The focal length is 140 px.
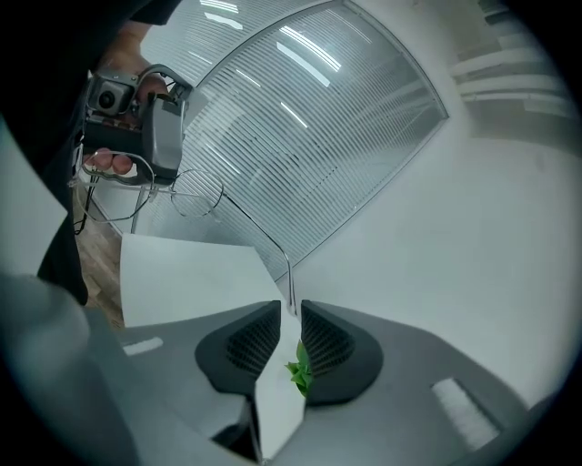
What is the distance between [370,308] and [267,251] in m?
0.61

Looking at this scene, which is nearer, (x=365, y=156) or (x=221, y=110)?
(x=221, y=110)

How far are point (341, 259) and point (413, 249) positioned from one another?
0.36 meters

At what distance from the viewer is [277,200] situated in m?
0.67

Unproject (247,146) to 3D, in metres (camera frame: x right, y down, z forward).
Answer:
(-0.197, -0.378, 0.551)

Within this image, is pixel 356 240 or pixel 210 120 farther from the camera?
pixel 356 240

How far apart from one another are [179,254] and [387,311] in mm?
861

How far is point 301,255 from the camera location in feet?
2.68

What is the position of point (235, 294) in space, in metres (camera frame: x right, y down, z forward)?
(-0.193, 0.219, 0.428)

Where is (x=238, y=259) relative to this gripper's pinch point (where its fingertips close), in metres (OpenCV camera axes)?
(-0.226, 0.077, 0.473)

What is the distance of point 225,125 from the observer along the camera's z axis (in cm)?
49.2

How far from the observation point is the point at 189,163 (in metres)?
0.51

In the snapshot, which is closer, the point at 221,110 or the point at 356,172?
the point at 221,110

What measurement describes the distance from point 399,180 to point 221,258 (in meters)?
0.99

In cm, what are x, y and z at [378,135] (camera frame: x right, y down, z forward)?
(47.9, -52.4, 59.1)

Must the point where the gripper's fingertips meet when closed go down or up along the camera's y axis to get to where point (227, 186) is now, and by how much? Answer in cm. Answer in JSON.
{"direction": "up", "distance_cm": 26.2}

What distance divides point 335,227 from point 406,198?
0.43 m

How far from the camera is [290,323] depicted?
0.50 metres

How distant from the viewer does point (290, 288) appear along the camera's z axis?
785 mm

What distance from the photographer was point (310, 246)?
2.634 ft

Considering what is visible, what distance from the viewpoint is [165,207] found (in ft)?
1.85

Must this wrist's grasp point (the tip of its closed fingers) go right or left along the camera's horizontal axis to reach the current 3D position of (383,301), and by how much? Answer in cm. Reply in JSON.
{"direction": "right", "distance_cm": 43.5}

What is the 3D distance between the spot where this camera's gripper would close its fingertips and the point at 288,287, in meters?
0.76

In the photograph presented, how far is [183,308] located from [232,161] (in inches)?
23.21

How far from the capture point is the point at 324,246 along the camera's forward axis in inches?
30.24
